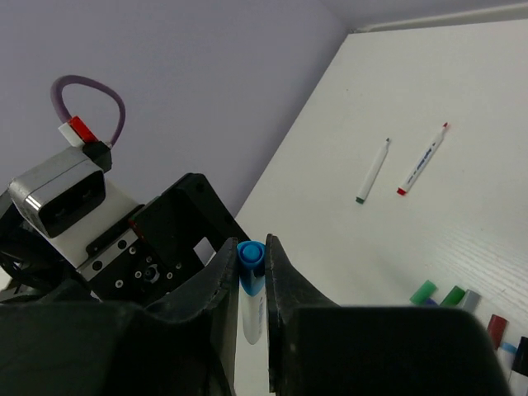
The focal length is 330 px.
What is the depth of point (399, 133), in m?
0.497
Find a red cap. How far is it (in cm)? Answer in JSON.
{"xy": [497, 323], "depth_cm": 29.4}
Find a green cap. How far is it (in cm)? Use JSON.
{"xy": [426, 290], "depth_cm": 35.9}
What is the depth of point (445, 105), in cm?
45.0
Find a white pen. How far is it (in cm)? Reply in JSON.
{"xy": [404, 189], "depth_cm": 44.0}
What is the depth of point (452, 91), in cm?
44.9
